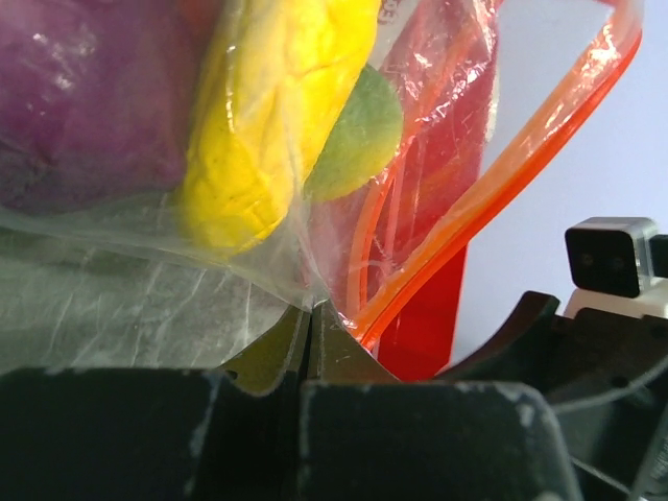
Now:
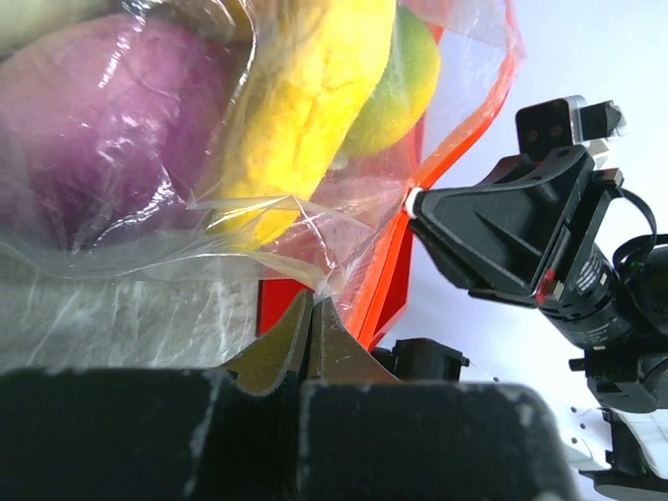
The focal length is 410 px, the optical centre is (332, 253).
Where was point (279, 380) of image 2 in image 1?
on the gripper
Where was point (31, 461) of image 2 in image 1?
on the gripper
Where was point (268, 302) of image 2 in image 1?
hidden
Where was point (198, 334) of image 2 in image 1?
hidden
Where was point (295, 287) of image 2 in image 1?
hidden
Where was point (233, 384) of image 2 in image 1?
on the gripper
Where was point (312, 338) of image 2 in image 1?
on the gripper
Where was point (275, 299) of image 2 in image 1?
hidden
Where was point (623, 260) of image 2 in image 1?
out of view
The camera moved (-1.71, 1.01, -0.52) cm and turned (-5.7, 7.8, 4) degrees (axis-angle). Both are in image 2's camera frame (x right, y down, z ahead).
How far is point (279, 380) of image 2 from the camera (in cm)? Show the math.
Same point in image 1: it moves with the camera, so can't triangulate
Depth ≈ 7.2 cm
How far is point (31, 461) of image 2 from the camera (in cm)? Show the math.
Same point in image 1: it moves with the camera, so can't triangulate
Depth ≈ 2.9 cm
